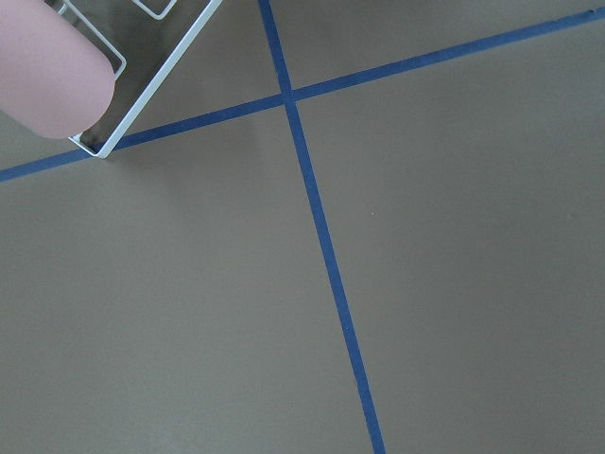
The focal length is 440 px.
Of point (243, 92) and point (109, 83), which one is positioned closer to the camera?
point (109, 83)

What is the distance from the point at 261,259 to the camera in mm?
383

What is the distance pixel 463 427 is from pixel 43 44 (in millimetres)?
428

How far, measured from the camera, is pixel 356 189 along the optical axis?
0.379m

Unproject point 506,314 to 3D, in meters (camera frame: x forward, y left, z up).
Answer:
(0.376, -0.174, -0.073)

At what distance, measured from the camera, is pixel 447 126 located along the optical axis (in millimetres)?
374

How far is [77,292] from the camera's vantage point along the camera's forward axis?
389 millimetres

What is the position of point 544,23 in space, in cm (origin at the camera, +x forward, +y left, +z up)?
(36.8, -20.4, 17.4)

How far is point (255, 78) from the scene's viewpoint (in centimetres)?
37.9

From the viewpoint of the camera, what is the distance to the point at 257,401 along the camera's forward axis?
1.266ft

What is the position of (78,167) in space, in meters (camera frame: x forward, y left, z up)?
(0.387, 0.197, 0.054)

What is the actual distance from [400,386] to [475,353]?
70 millimetres

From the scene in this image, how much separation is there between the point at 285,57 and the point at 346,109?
0.225 feet

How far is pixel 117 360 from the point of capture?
39.0 cm

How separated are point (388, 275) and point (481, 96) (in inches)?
6.73

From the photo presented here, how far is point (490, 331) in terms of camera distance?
37.7 cm

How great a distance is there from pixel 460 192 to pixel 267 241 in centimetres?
17.0

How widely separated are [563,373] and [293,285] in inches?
9.59

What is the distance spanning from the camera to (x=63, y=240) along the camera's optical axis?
15.30 inches

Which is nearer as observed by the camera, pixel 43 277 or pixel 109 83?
pixel 109 83
